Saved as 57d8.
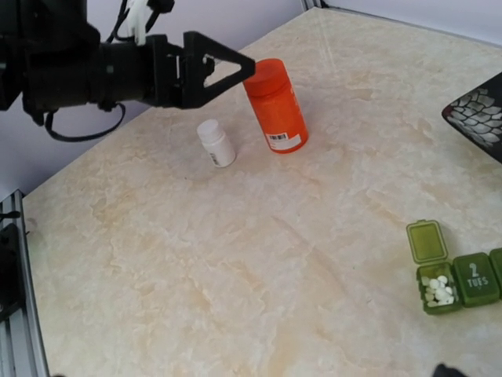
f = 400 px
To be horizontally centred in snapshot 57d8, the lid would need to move left.
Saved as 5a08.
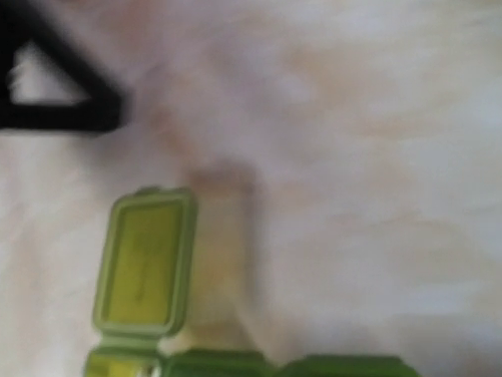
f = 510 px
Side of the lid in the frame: left.
